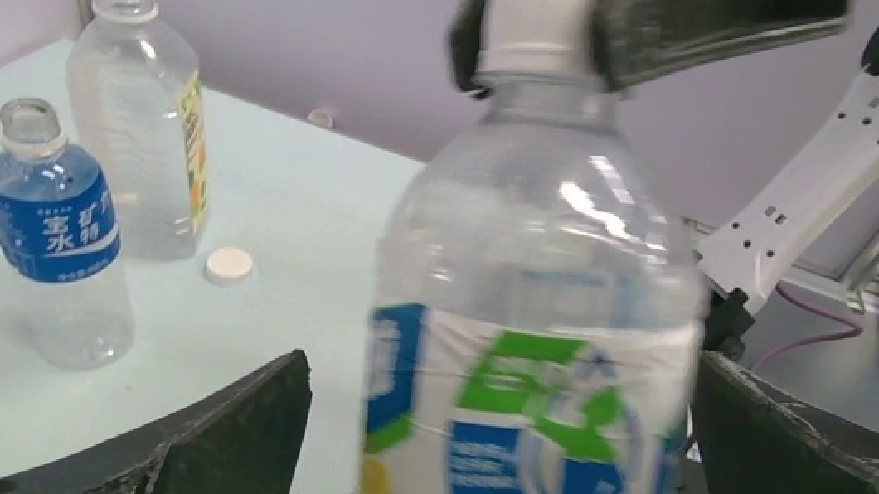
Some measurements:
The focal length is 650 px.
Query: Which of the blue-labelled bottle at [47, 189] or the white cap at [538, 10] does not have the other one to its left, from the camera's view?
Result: the blue-labelled bottle
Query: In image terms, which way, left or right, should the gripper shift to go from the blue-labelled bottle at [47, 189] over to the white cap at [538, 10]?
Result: right
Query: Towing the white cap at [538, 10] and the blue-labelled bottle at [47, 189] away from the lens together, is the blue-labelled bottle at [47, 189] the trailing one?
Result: no
